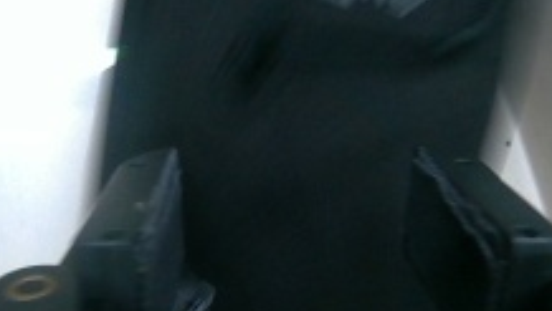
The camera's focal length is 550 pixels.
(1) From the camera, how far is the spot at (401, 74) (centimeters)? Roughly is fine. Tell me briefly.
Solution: Relative to the camera, the spot at (401, 74) sits at a depth of 14 centimeters.
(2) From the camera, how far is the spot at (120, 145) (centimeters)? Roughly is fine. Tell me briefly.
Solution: Relative to the camera, the spot at (120, 145) sits at a depth of 12 centimeters.
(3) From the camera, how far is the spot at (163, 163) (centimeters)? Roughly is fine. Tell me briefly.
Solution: Relative to the camera, the spot at (163, 163) sits at a depth of 10 centimeters.
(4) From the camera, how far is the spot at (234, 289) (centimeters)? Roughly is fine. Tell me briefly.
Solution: Relative to the camera, the spot at (234, 289) sits at a depth of 12 centimeters.
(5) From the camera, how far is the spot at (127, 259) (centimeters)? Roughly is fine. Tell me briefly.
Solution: Relative to the camera, the spot at (127, 259) sits at a depth of 7 centimeters.
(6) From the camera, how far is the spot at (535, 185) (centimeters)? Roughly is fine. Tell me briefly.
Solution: Relative to the camera, the spot at (535, 185) sits at a depth of 17 centimeters.
